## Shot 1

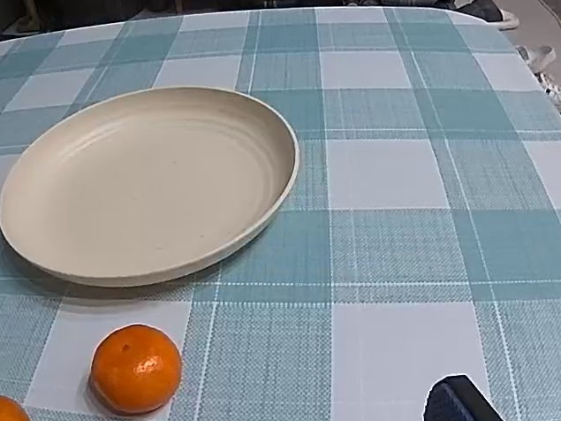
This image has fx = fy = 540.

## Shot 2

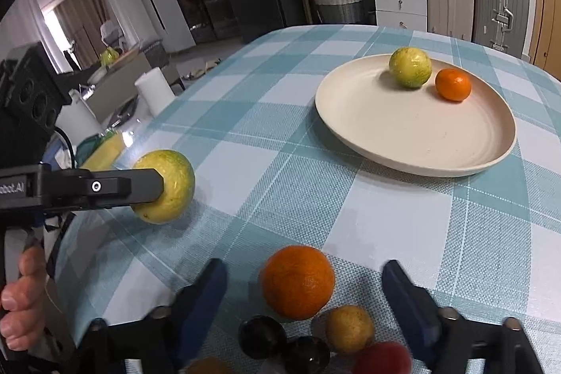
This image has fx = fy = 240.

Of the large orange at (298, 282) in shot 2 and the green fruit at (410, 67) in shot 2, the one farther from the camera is the green fruit.
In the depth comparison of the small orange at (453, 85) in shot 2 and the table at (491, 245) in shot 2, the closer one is the table.
